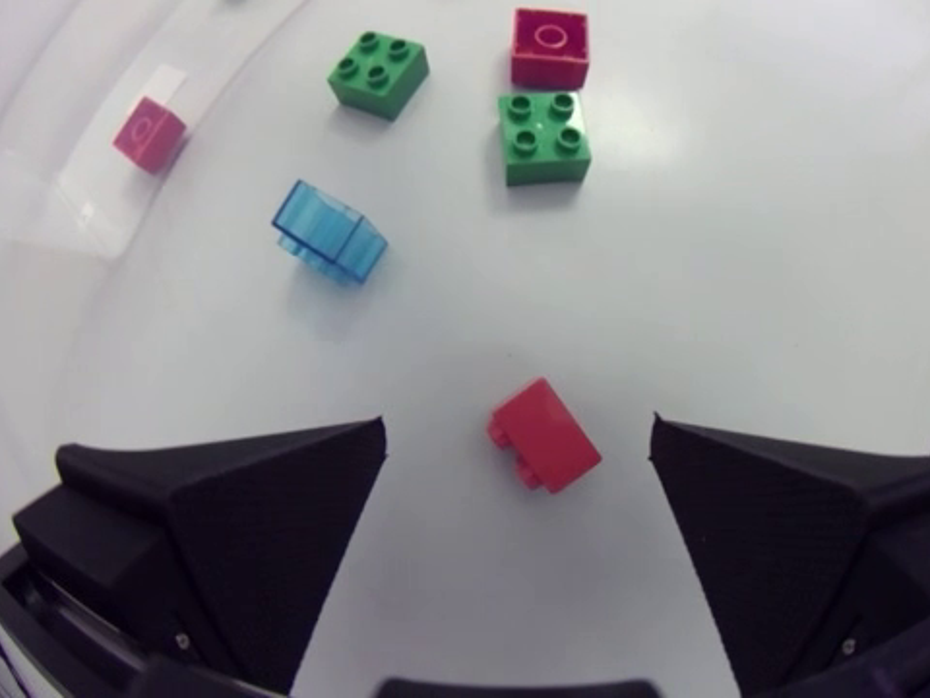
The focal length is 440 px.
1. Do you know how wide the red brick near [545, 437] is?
About 22 mm.
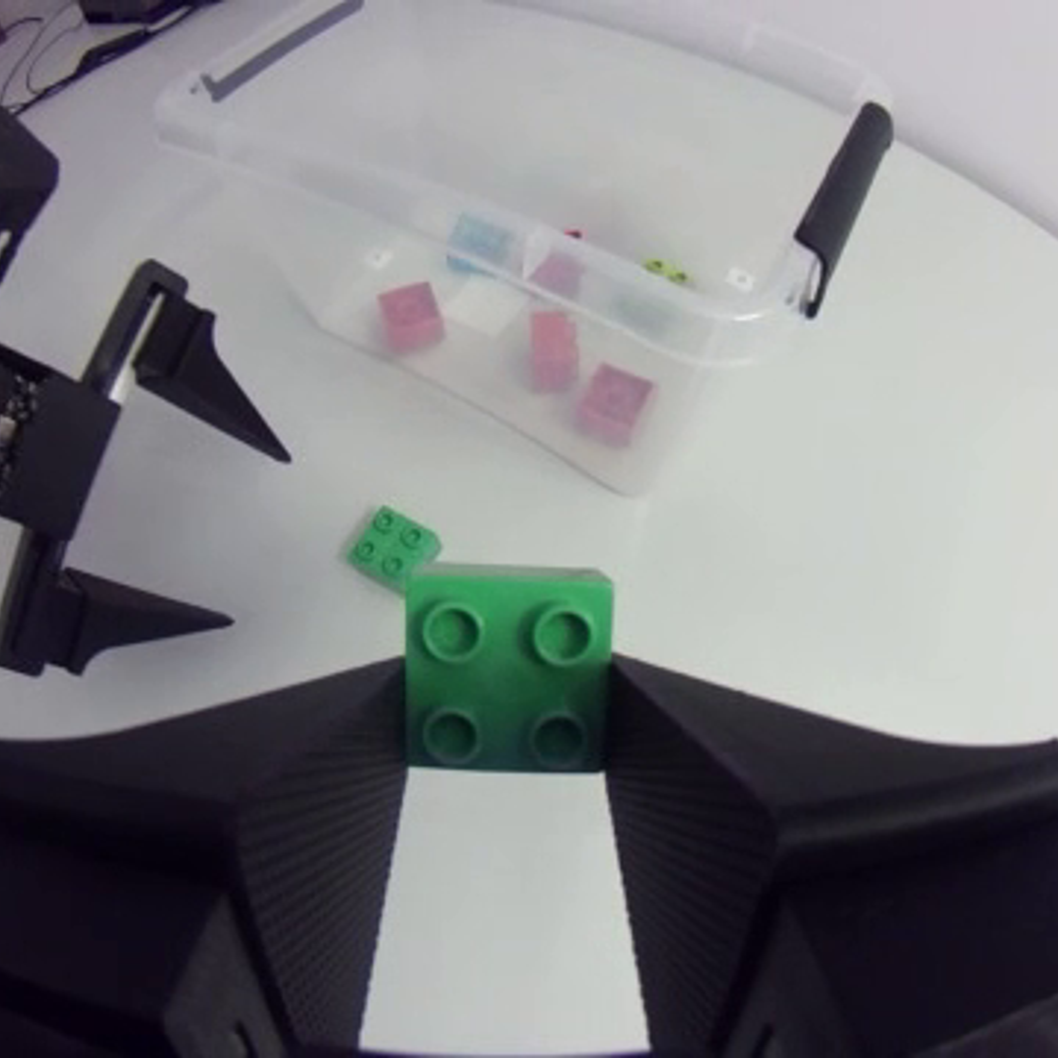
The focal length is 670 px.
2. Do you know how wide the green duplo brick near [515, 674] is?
About 30 mm.
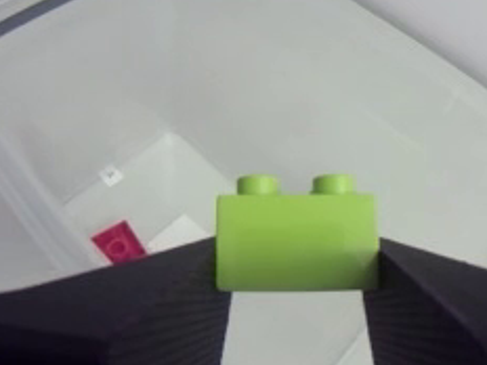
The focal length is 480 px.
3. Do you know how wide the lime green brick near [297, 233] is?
About 18 mm.
